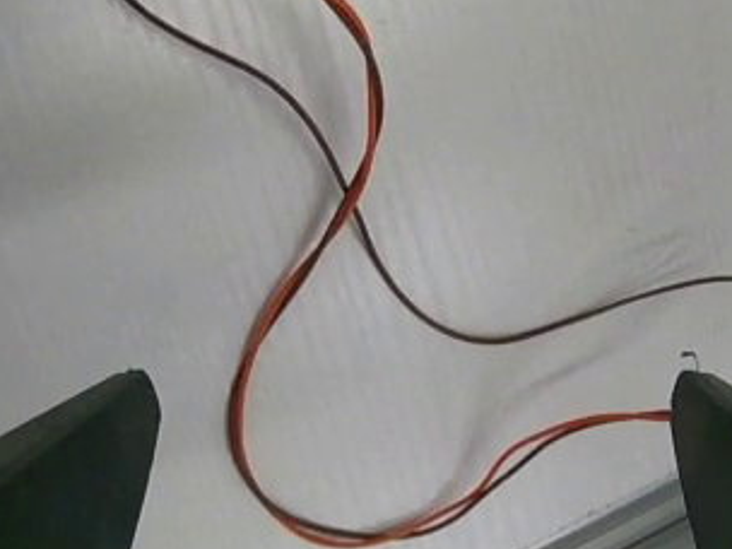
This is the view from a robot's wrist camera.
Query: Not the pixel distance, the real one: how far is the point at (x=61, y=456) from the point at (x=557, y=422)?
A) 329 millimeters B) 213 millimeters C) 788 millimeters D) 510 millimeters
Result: B) 213 millimeters
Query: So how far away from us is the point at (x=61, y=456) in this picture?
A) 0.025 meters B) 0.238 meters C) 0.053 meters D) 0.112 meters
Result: D) 0.112 meters
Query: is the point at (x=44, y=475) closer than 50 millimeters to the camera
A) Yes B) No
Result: B) No
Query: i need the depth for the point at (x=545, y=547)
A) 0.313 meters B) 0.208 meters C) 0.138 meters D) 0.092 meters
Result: A) 0.313 meters
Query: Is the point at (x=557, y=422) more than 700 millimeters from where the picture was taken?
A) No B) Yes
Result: A) No
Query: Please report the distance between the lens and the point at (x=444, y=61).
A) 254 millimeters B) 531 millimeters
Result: A) 254 millimeters
